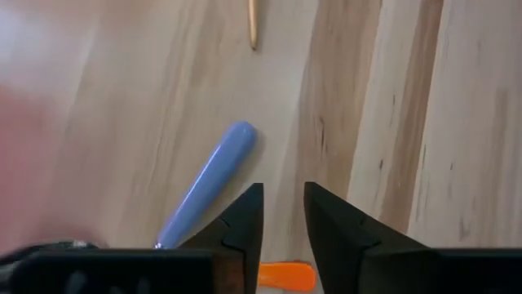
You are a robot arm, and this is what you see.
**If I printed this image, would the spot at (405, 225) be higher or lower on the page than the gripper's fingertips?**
lower

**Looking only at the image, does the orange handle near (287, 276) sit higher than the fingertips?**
no

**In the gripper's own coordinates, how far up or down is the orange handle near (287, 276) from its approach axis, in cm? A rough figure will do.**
down by 6

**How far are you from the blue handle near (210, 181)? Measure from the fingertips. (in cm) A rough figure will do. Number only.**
6

